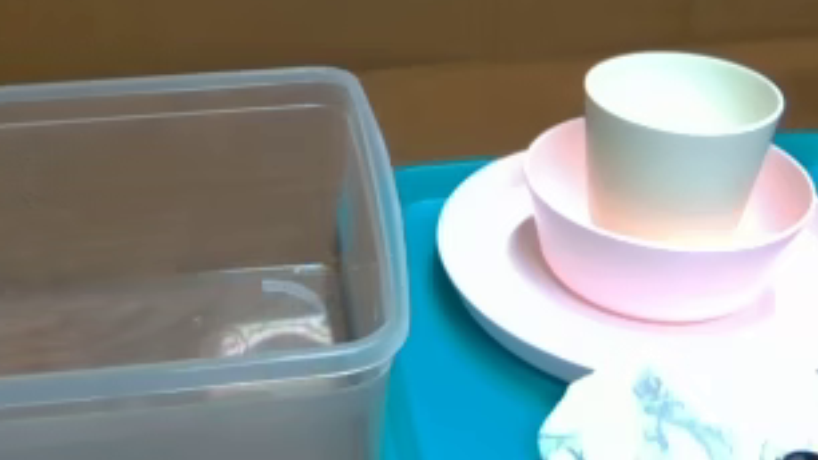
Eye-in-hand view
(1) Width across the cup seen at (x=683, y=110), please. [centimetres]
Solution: around 6.6 centimetres
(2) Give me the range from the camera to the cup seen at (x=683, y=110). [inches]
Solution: around 14.1 inches
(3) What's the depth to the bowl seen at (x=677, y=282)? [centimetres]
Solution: around 33.9 centimetres
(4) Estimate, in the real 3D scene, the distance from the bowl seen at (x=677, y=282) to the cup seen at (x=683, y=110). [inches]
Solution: around 2.8 inches
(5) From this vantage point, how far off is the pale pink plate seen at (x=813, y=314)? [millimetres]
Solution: around 344 millimetres
